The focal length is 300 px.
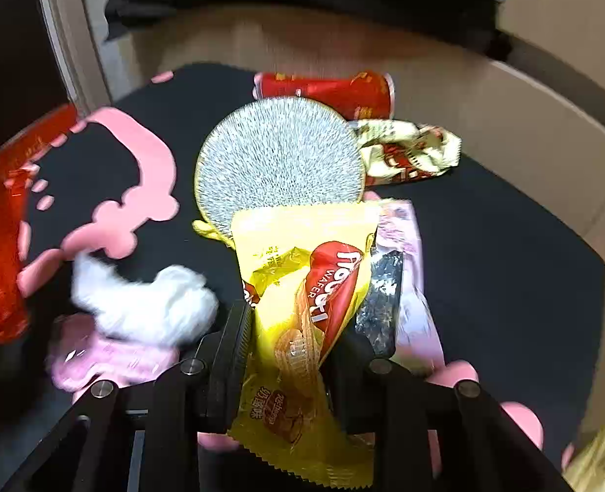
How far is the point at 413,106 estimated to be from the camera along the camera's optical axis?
9.75 inches

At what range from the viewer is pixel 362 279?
99 millimetres

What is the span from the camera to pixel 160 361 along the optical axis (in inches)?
5.22

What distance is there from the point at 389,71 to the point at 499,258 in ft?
0.621

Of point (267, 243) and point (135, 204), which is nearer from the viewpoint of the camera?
point (267, 243)

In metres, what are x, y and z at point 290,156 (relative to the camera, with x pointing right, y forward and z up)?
(-0.007, 0.179, 0.055)

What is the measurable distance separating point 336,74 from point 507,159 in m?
0.190

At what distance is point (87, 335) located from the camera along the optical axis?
14.2 centimetres

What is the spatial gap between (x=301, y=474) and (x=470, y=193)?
217mm

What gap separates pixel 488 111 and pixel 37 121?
236.6 cm

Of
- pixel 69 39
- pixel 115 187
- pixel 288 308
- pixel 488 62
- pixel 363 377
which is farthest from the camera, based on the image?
pixel 69 39

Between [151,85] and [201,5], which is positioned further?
[151,85]

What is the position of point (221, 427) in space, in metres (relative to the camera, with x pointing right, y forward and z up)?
(-0.019, 0.064, -0.046)

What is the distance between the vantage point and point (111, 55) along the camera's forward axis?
0.528 meters

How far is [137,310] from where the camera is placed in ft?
0.400

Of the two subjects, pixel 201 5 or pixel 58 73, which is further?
pixel 58 73

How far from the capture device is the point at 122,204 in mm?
210

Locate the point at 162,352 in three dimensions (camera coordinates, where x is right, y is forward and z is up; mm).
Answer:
(-69, 133, -55)

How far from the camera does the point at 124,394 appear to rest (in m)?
0.067

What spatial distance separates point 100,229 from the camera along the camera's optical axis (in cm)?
19.6

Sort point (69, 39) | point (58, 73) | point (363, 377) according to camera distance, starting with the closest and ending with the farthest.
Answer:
point (363, 377), point (69, 39), point (58, 73)

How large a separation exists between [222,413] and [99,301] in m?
0.105

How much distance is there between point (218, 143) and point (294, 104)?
5.7 centimetres
